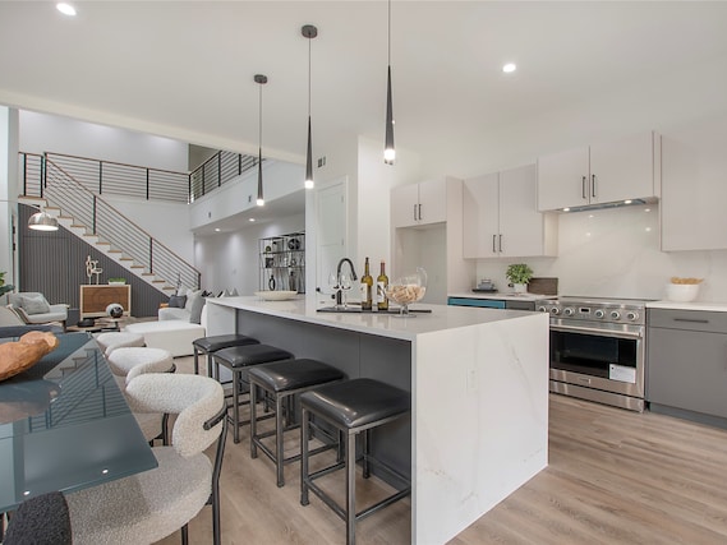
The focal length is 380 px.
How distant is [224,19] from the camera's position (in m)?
2.73

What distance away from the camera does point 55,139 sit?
32.5 ft

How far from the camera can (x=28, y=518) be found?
0.63 meters

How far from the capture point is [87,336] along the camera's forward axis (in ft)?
8.10

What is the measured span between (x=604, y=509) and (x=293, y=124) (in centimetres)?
449

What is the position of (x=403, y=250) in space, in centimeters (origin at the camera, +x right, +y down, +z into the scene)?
(55, -30, 521)

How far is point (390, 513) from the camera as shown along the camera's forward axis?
5.98ft

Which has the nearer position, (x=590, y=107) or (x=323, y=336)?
(x=323, y=336)

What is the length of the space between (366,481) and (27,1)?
3.72 m

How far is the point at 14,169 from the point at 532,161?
7.63 m

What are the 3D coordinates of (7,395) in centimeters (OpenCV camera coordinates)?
(-114, 39, 126)

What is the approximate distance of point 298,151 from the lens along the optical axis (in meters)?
5.48

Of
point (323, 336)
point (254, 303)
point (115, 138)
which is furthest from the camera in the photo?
point (115, 138)

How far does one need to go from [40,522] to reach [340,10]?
117 inches

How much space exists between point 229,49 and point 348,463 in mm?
3159

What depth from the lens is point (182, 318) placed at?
669cm

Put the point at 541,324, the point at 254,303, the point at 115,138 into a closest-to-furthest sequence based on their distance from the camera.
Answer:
the point at 541,324 < the point at 254,303 < the point at 115,138

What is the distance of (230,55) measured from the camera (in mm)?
3168

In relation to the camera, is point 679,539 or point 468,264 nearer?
point 679,539

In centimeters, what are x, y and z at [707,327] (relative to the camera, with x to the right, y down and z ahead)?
(253, 40, 271)

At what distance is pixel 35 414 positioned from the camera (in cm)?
108

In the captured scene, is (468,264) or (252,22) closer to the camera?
(252,22)

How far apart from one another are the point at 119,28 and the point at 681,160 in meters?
4.46
